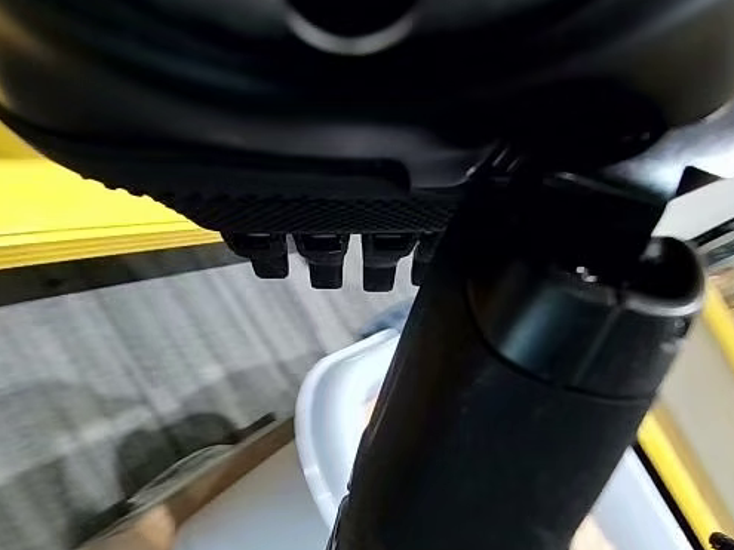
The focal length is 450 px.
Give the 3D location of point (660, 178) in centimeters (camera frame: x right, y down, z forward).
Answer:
(4.1, -1.3, 6.4)

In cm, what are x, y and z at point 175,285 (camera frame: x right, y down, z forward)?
(-30.3, 1.8, 71.0)

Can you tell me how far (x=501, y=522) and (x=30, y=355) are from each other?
2.017 ft

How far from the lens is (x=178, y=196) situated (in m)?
0.072

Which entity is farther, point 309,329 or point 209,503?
point 309,329

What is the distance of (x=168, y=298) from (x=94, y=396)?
188mm

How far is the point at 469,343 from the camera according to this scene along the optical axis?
0.233 feet

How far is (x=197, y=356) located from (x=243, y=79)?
2.235 feet

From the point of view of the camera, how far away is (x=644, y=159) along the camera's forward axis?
0.063 meters

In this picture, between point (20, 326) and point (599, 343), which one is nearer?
point (599, 343)

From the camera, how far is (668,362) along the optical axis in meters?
0.069

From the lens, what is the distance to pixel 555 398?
0.070 metres

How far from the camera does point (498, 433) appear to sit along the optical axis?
7.4cm

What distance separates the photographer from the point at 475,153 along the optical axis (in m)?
0.063

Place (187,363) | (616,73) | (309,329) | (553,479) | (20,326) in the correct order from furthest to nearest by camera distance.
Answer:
(309,329) → (187,363) → (20,326) → (553,479) → (616,73)

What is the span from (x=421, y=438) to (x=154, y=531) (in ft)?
1.586

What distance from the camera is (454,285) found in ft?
0.239

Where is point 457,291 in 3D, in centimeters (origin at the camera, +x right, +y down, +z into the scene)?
(1.5, 0.3, 7.3)

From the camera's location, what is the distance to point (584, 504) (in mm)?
78

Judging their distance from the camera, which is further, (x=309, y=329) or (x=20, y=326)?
(x=309, y=329)

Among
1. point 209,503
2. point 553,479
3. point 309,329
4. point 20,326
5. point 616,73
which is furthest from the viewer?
point 309,329

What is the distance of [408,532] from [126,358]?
2.021 feet
